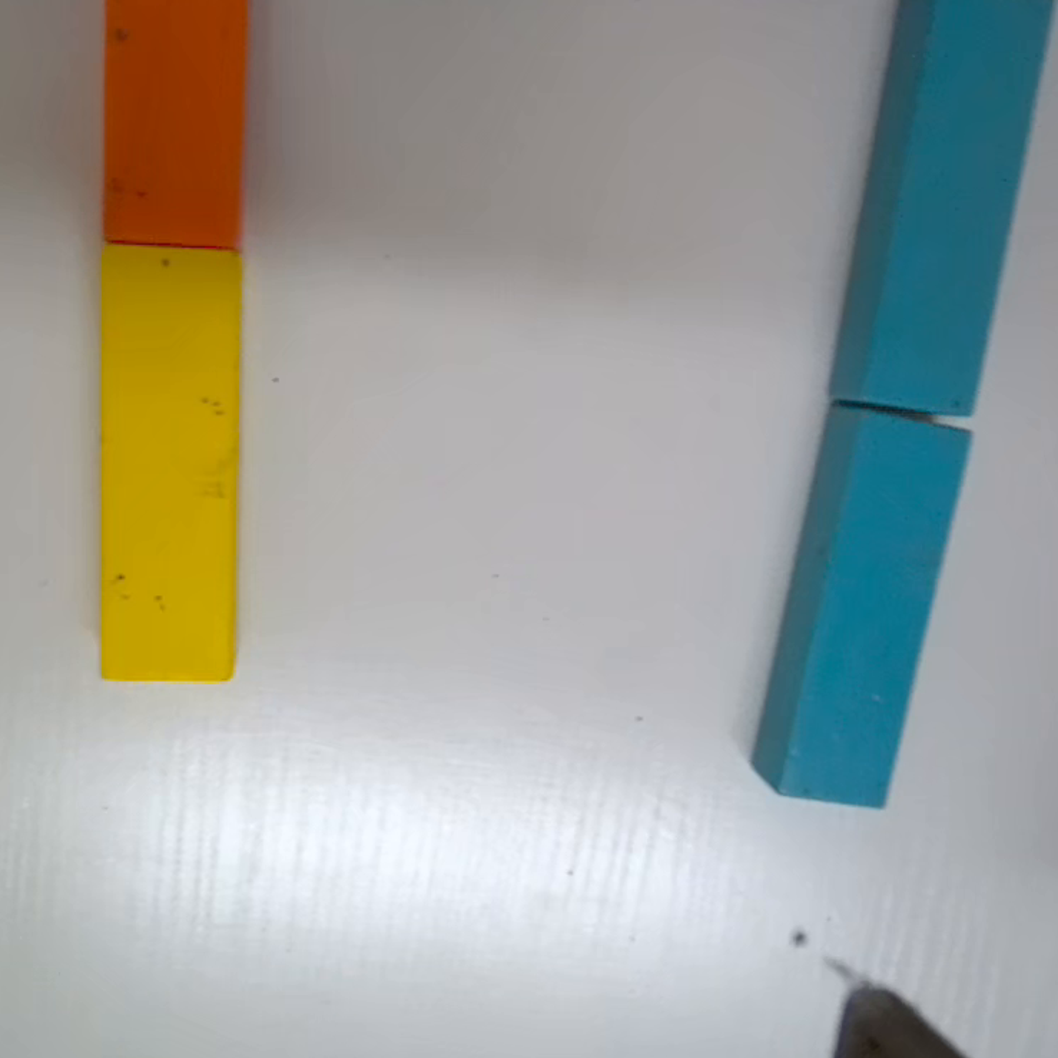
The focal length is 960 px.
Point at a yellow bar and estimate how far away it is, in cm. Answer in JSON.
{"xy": [165, 287], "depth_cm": 20.6}
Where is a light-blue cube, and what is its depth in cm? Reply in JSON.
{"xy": [967, 53], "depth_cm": 21.5}
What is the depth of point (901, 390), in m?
0.225
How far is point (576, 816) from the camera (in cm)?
24.5
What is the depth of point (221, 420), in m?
0.210
